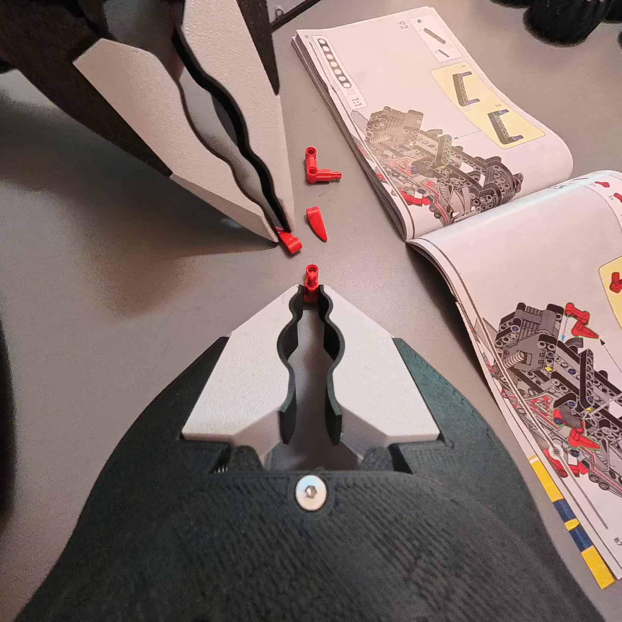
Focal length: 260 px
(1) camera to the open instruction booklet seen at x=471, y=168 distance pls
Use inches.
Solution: 6.7
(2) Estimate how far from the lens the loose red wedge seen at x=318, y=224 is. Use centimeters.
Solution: 16.2
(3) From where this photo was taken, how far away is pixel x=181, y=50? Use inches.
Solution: 4.0
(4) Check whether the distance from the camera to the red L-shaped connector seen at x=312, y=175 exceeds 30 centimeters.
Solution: No
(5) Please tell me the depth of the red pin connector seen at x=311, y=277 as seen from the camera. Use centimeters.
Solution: 14.7
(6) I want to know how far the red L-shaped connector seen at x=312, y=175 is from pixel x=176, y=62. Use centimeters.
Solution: 8.5
